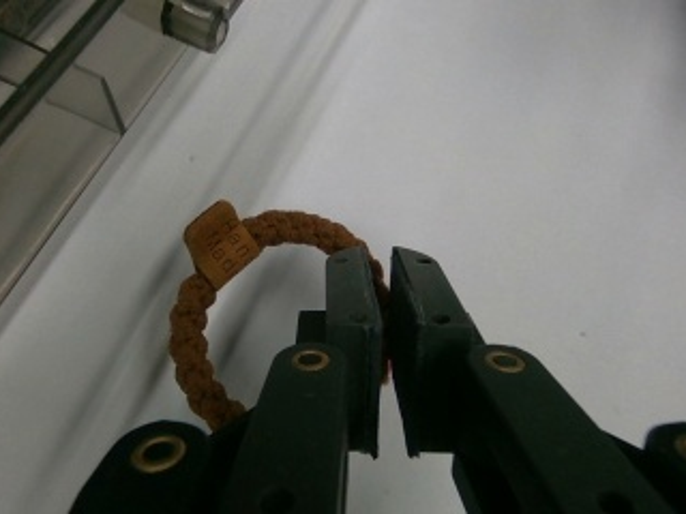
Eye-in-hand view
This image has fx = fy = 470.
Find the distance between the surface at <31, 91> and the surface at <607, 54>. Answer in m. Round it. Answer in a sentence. The vector from the surface at <31, 91> to the surface at <607, 54> has a length of 0.19 metres.
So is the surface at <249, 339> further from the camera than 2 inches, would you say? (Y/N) Y
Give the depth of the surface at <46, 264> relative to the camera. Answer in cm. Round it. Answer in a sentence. The camera is separated from the surface at <46, 264> by 12 centimetres.
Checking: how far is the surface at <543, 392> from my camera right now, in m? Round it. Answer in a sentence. From the viewpoint of this photo, the surface at <543, 392> is 0.06 metres away.
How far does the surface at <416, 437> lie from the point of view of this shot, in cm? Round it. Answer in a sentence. The depth of the surface at <416, 437> is 8 centimetres.
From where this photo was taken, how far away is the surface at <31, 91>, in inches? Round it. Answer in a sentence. The surface at <31, 91> sits 3 inches from the camera.
